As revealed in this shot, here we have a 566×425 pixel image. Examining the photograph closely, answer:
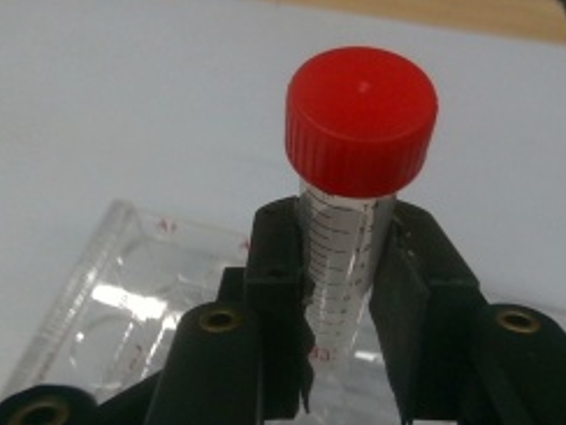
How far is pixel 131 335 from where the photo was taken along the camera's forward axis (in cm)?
12.2

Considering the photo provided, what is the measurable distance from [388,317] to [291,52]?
0.239 m

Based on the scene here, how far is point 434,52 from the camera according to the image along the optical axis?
30.1 cm

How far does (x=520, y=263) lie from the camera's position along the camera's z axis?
0.216m

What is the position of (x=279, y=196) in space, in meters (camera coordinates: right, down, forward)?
(-0.001, -0.008, 0.235)

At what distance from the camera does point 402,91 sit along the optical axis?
63mm

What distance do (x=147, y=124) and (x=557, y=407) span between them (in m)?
0.239

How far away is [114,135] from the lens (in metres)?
0.255

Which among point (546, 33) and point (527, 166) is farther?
point (546, 33)

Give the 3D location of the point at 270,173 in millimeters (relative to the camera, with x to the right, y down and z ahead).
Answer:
(-6, -19, 243)

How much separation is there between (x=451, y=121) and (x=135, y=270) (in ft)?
0.640

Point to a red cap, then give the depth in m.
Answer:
(360, 117), 0.061 m

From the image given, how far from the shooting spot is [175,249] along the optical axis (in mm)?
136

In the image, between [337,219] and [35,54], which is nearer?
[337,219]

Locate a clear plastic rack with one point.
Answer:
[135, 286]

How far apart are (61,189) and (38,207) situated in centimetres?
1.3

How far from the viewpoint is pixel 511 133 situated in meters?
0.262

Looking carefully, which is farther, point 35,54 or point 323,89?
point 35,54

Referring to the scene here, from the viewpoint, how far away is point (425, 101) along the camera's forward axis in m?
0.062
